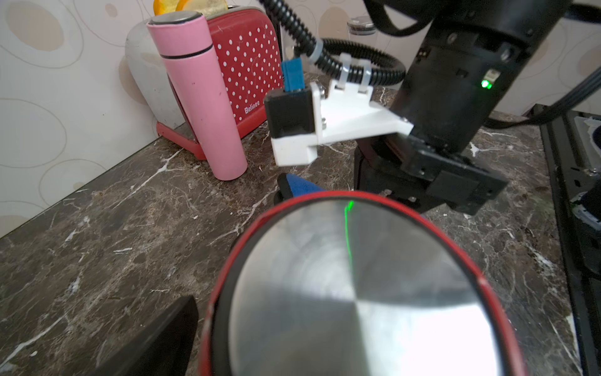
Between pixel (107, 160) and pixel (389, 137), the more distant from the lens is pixel (107, 160).
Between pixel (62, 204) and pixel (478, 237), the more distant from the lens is pixel (62, 204).
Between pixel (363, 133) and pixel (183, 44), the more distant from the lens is pixel (183, 44).
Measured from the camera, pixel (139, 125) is 48.0 cm away.
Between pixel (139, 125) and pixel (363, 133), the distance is 54.1 cm.
